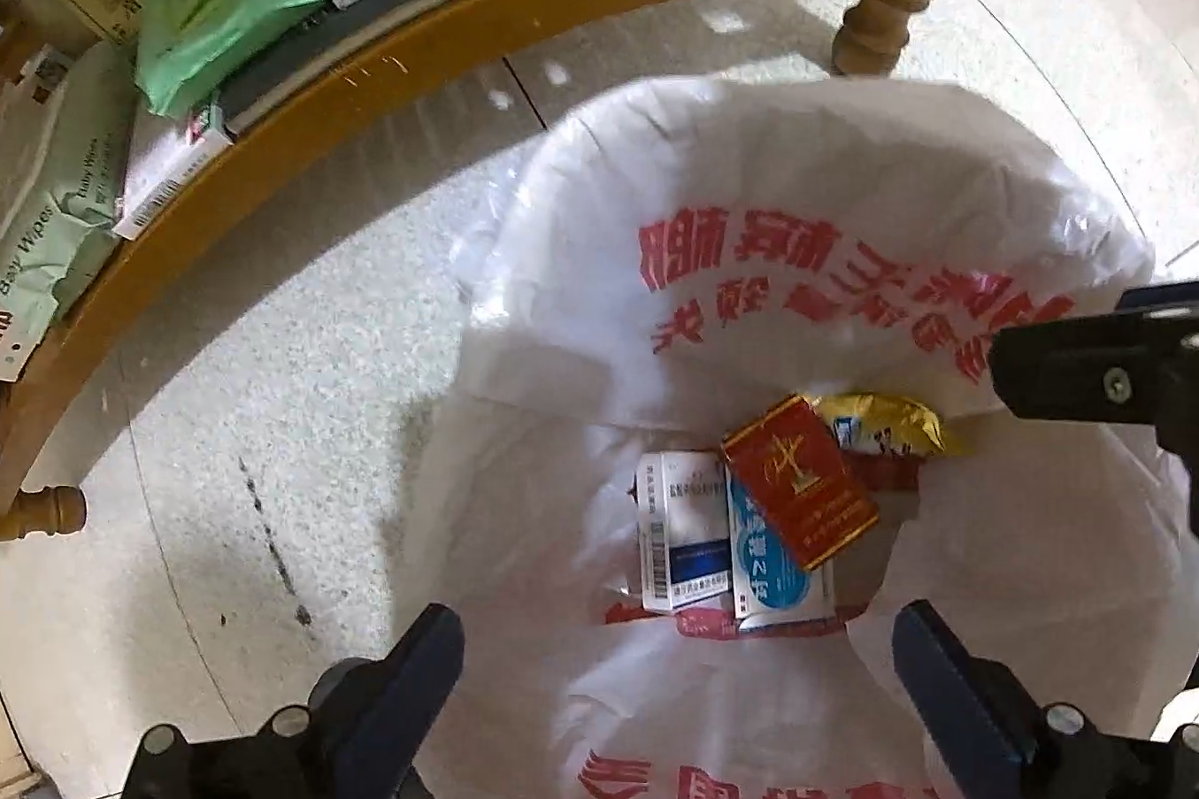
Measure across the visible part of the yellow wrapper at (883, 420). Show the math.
Real span ≈ 3.2 cm
Endpoints: (882, 454), (885, 394)
Apparent span = sqrt((885 - 882)^2 + (454 - 394)^2) = 60 px
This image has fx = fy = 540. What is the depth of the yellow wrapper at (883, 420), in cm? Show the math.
Depth = focal length * real span / apparent span = 540 * 3.2 / 60 = 28.8 cm
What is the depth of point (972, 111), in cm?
10.8
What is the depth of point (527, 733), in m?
0.150
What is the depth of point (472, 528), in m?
0.115
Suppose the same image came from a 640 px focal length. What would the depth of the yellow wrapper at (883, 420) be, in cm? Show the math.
Depth = focal length * real span / apparent span = 640 * 3.2 / 60 = 34.1 cm
